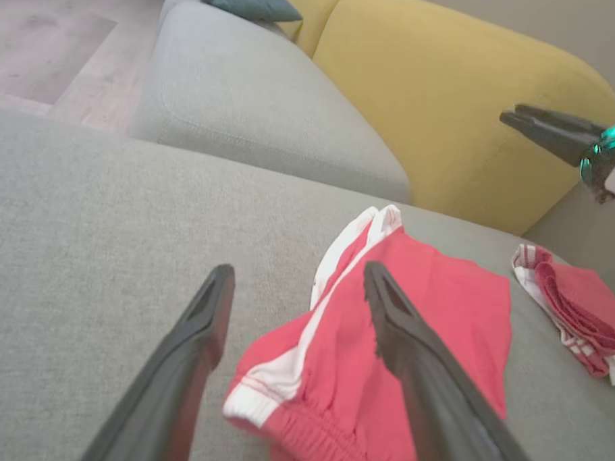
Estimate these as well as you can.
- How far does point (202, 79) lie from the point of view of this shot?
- Around 24.1 inches.
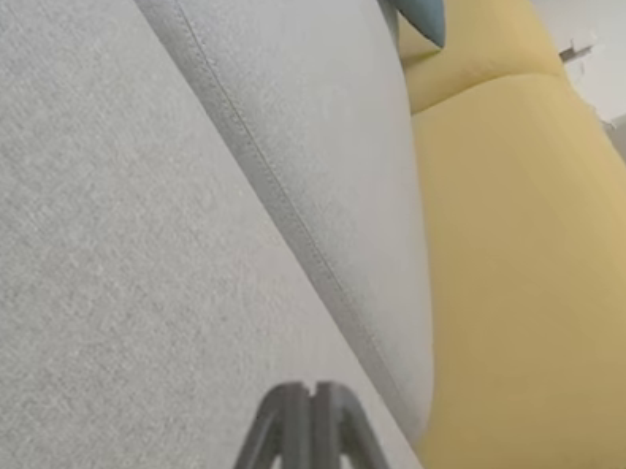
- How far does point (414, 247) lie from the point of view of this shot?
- Around 39.1 inches.
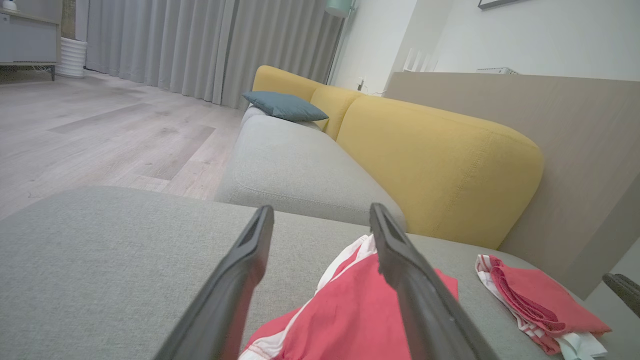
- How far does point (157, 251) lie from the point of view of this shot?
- Around 11.1 inches.
